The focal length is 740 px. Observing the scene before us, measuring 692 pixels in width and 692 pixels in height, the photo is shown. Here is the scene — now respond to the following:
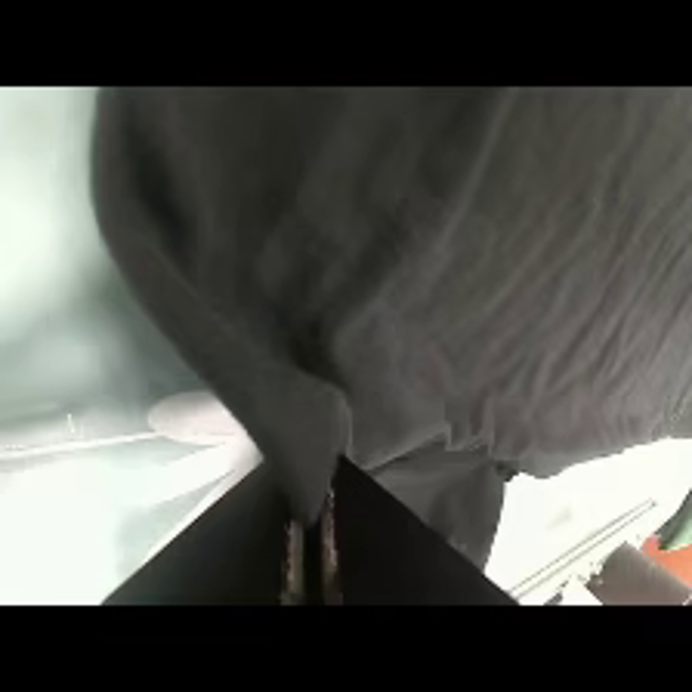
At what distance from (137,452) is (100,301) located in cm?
4.2

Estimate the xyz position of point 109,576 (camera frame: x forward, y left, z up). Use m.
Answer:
(0.182, 0.052, -0.053)

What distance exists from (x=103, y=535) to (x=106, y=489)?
0.048 feet

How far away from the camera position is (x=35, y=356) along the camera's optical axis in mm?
134

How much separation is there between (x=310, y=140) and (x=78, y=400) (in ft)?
0.231

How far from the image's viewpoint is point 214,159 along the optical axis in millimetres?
140

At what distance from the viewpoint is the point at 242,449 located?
19.2 cm

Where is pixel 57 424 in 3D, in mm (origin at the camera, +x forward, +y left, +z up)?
(145, 52, -13)

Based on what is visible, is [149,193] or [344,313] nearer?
[149,193]

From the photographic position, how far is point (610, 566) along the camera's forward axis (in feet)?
2.215

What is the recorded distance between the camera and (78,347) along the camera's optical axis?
13.9 cm

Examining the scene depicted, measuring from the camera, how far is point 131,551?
0.598 feet

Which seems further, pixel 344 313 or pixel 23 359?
pixel 344 313

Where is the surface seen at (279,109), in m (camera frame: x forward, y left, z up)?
(0.144, 0.008, 0.048)

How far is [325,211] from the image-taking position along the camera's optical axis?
0.168 meters

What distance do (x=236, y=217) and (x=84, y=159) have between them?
0.037 meters

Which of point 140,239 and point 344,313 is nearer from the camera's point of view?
point 140,239

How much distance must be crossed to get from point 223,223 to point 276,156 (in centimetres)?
1.7

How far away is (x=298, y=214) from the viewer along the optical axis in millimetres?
162

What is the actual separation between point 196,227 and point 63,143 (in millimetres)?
33

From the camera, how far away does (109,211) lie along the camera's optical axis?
12.8cm
